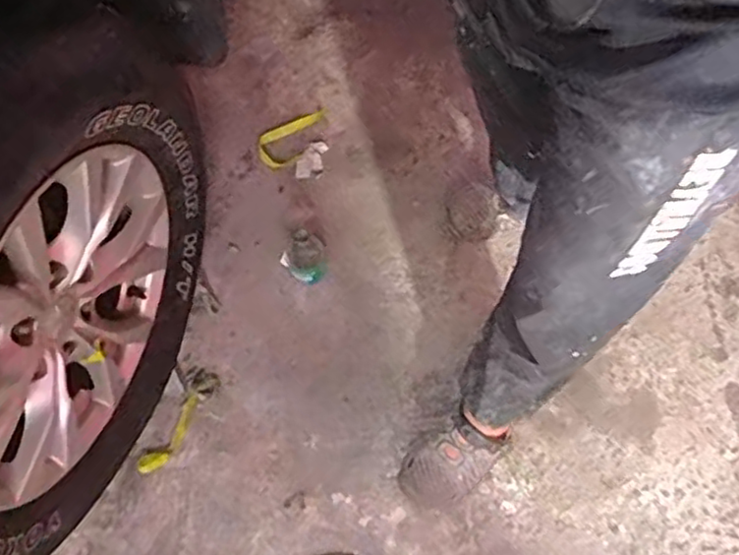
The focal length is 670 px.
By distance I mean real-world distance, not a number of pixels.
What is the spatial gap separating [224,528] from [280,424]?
0.194m

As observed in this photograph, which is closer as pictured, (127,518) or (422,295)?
(127,518)

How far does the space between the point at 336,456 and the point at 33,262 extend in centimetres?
62.5

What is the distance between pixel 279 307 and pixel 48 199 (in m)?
0.583

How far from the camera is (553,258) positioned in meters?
0.686

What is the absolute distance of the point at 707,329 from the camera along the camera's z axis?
1.251 meters

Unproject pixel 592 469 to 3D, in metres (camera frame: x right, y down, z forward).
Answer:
(0.388, 0.335, 1.172)

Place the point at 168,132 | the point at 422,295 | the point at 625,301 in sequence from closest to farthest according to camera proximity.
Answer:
the point at 625,301 → the point at 168,132 → the point at 422,295

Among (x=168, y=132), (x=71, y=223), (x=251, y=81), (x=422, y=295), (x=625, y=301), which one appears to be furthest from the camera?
(x=251, y=81)

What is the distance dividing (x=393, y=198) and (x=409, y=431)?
0.463 meters

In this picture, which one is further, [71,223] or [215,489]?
[215,489]

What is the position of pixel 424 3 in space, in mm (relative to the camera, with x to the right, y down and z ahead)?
(124, -621, 1523)

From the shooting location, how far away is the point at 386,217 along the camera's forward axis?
1331 mm

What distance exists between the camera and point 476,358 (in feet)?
3.733

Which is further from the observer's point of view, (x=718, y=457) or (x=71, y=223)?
(x=718, y=457)

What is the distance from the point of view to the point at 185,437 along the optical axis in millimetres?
1177

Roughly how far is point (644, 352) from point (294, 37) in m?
0.974

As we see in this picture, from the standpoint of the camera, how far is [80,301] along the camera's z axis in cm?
91.2

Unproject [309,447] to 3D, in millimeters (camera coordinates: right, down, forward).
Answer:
(-106, 298, 1180)

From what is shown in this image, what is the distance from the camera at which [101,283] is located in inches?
37.01

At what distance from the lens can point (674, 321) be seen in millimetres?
1248

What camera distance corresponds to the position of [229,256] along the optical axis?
1.296 m

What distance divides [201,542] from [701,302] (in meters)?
0.995
